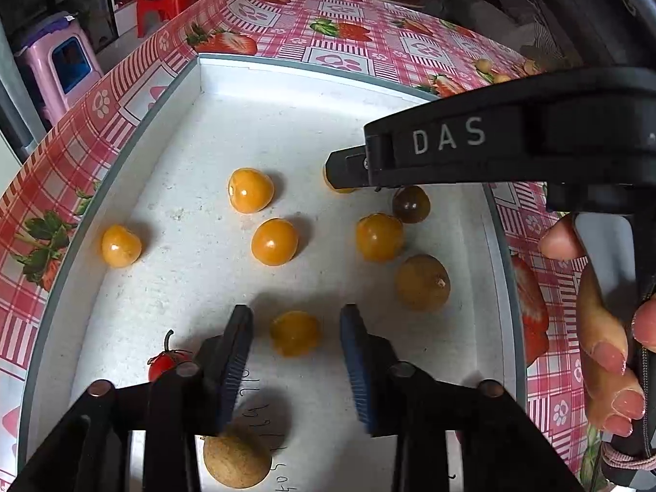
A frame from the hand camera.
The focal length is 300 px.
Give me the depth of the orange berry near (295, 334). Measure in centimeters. ~11.2 cm
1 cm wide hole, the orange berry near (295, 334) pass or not No
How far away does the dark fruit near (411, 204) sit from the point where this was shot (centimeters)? ~15.7 cm
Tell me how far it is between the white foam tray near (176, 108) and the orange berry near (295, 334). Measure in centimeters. ~16.6 cm
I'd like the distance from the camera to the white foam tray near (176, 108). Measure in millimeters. ~182 mm
